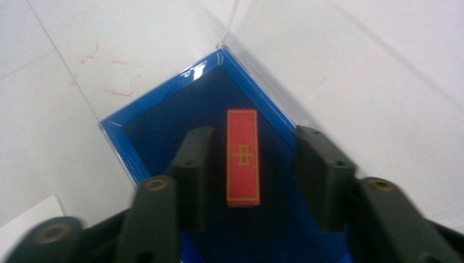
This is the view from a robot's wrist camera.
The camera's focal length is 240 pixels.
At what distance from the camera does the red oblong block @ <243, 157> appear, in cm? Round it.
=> 9cm.
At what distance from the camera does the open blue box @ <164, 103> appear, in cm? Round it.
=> 13cm.
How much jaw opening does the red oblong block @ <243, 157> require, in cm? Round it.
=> 1cm.
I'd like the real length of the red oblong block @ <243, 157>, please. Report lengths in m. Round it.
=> 0.04m.
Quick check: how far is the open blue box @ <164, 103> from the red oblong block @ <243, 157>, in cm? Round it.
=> 7cm.
